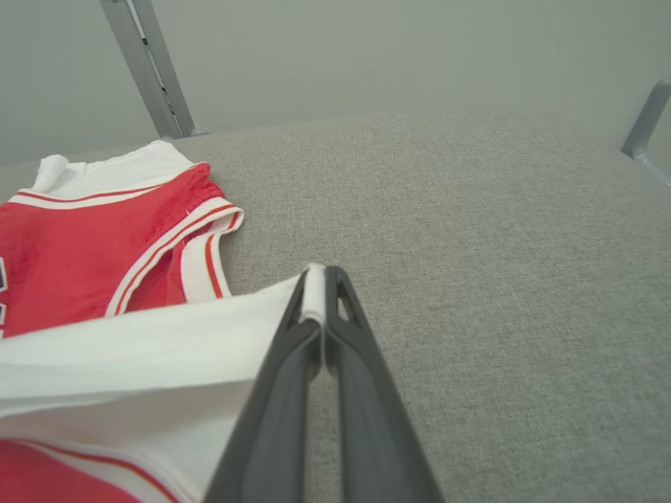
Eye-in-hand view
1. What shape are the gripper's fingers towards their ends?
Tapered, narrowing to a tip
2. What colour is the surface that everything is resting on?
The surface is grey.
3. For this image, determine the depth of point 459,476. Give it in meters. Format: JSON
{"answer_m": 0.132}
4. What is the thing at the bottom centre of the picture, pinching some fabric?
It is a dark grey gripper with tapered fingers.
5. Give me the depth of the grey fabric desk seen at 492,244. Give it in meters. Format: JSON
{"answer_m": 0.214}
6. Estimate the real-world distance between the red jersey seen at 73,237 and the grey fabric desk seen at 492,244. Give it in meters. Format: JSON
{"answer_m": 0.273}
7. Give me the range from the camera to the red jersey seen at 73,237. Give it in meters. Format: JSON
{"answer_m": 0.220}
